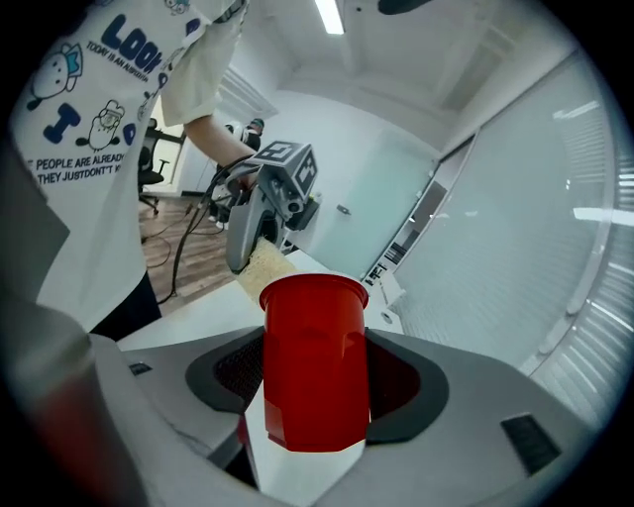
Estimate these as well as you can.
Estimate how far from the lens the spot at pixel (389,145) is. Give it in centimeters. 166.9 cm
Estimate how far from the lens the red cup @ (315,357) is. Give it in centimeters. 7.1 cm
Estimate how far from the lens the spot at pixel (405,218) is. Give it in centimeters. 180.1 cm
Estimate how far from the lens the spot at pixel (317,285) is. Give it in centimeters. 8.7 cm
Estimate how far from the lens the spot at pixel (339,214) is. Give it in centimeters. 205.7 cm
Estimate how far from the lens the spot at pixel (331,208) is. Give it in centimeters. 207.5 cm
